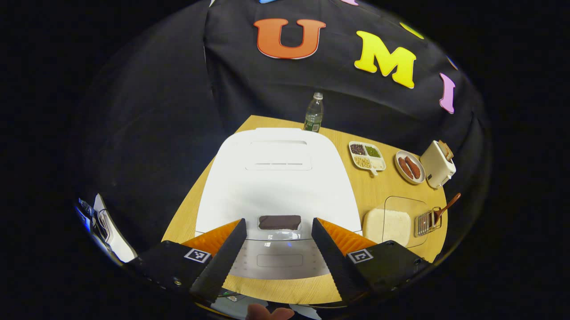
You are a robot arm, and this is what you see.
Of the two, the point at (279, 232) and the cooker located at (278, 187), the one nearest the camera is the point at (279, 232).
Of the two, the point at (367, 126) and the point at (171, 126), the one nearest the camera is the point at (171, 126).
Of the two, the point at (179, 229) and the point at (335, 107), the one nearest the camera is the point at (179, 229).
